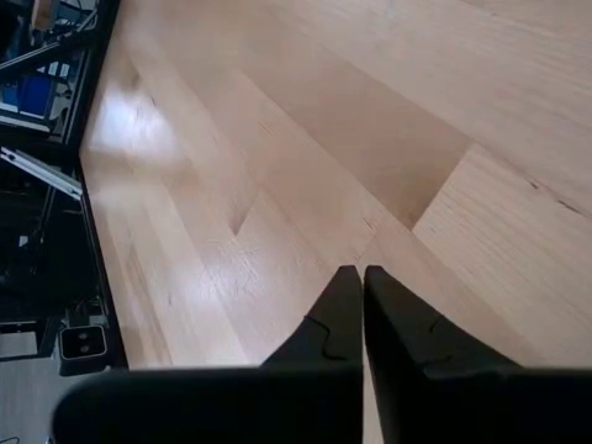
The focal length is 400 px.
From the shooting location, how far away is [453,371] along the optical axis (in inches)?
2.18

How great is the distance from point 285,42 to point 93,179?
17.68 inches

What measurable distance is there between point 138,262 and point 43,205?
1.680 ft

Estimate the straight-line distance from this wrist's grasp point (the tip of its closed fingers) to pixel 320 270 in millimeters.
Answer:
115

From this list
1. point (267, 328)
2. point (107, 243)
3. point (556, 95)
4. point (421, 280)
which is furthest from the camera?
point (107, 243)

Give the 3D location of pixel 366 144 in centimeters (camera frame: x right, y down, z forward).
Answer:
(3.7, -4.0, 20.6)

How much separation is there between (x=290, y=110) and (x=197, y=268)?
15.1cm

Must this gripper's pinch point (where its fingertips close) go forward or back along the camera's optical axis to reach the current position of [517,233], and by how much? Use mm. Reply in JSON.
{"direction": "forward", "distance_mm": 37}

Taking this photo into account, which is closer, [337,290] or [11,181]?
[337,290]

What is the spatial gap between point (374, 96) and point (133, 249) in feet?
1.101

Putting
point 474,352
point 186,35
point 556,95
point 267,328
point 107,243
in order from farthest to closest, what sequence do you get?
point 107,243
point 186,35
point 267,328
point 556,95
point 474,352

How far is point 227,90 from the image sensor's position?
320 millimetres

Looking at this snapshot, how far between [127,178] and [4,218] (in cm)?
46.5

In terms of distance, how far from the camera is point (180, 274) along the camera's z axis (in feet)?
1.151

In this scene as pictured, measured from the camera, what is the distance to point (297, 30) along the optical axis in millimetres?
259

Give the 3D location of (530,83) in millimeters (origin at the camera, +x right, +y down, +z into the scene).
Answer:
(89, -53, 147)

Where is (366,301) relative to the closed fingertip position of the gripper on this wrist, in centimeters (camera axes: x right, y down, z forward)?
(0.0, 0.0, -2.1)

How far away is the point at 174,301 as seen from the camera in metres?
0.356

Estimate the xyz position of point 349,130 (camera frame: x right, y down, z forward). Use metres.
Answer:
(0.029, -0.050, 0.216)

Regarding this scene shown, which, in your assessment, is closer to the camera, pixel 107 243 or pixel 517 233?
pixel 517 233

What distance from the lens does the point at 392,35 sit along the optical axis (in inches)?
7.85

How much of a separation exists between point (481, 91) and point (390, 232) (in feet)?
0.238

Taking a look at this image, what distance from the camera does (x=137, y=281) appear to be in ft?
1.403

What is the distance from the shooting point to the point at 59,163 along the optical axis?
2.441 feet

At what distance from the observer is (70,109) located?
739 millimetres

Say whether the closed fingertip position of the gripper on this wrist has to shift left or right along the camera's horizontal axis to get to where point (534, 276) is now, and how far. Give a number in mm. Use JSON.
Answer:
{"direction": "right", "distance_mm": 70}

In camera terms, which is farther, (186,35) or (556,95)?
(186,35)
